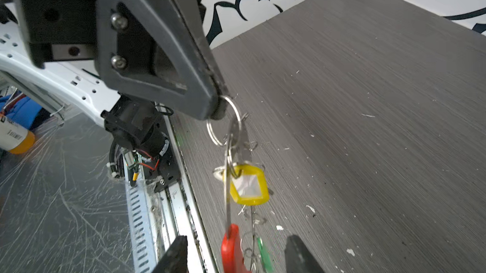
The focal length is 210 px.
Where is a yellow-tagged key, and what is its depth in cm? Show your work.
Pixel: (248, 186)
Endpoints: (249, 164), (249, 205)
Size in the image = 205 − 164 = 41 px
Physical size ≈ 2.1 cm
Distance from the camera = focal length × physical size ÷ size in the image = 210 × 2.1 ÷ 41 = 10.8 cm
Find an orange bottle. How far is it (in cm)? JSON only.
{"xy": [1, 133], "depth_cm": 53.1}
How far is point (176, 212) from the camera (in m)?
0.405
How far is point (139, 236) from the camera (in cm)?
39.2
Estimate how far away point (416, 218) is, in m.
0.319
